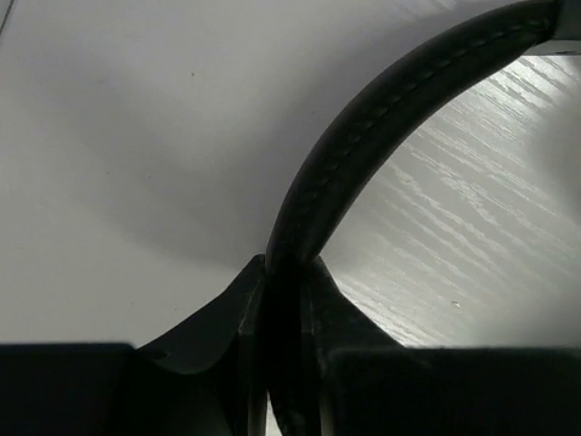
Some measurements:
Of the spot at <154, 91> and the headband at <399, 83>, the one farther from the camera is the spot at <154, 91>.
In this photo, of the spot at <60, 337> and the spot at <259, 283>, the one closer to the camera is the spot at <259, 283>.
Depth comparison of the spot at <304, 79> and the spot at <34, 335>: the farther is the spot at <34, 335>.
Comparing the spot at <394, 247> and the spot at <422, 33>, the more distant object is the spot at <394, 247>.
